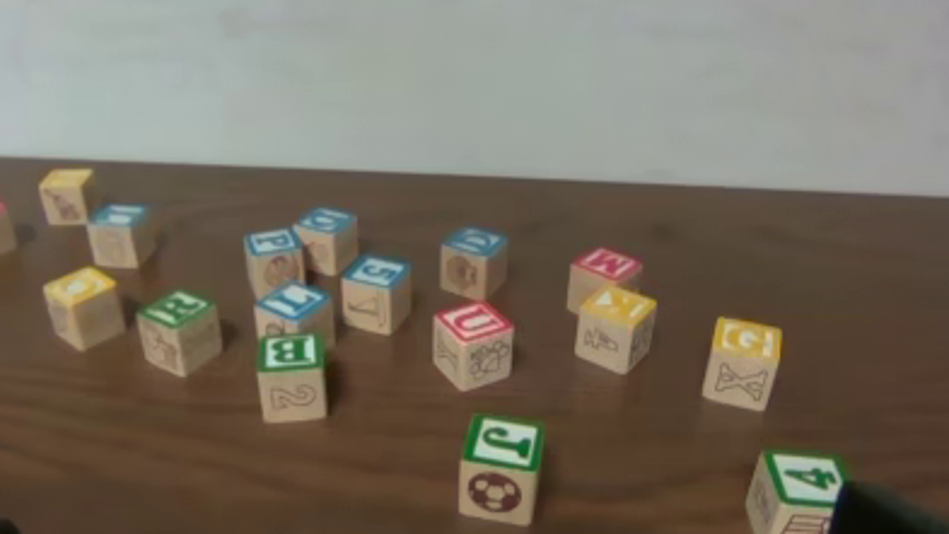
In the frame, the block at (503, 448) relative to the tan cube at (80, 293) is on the right.
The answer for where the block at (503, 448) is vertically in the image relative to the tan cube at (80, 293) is down.
